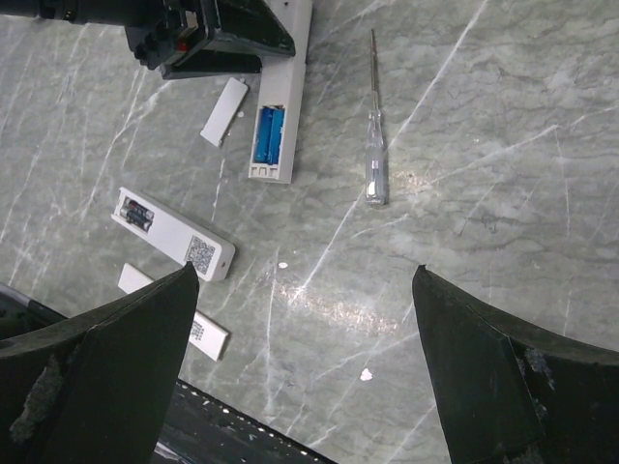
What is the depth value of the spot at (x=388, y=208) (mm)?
~277 mm.
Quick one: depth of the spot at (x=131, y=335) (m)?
~0.098 m.
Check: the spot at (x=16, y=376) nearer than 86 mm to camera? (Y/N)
Y.
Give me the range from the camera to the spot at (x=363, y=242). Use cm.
~28.5 cm.
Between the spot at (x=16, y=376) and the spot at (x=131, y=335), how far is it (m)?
~0.037 m.
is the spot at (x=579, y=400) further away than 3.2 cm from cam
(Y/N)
Y.
